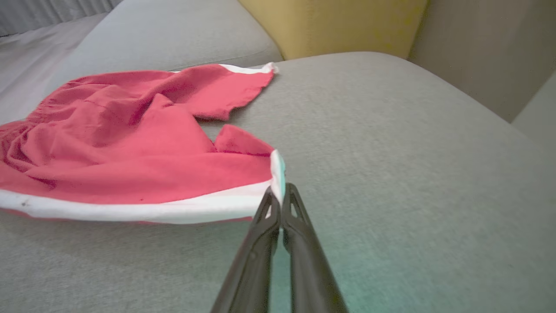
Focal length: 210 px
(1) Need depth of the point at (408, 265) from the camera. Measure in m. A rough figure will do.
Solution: about 0.14 m
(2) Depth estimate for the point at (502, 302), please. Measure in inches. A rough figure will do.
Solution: about 5 in
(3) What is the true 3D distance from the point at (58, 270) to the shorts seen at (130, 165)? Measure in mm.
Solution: about 84 mm
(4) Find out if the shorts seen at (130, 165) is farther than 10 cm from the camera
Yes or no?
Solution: yes
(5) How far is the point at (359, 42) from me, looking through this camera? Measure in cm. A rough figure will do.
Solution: about 47 cm
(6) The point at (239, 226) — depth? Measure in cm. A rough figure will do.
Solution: about 15 cm
